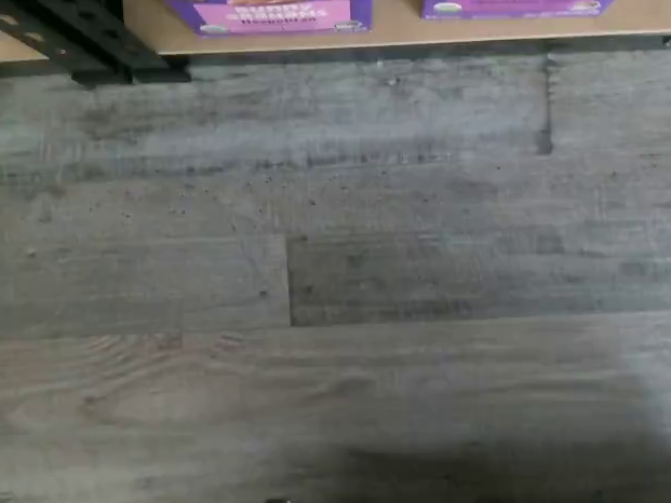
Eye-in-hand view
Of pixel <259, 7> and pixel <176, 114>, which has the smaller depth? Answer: pixel <259, 7>
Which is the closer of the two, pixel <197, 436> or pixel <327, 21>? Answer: pixel <327, 21>
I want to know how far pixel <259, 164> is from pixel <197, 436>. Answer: ~255mm
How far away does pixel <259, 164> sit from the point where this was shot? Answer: ~595mm
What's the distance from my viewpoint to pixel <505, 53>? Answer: ~581mm
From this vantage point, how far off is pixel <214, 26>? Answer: ~488mm
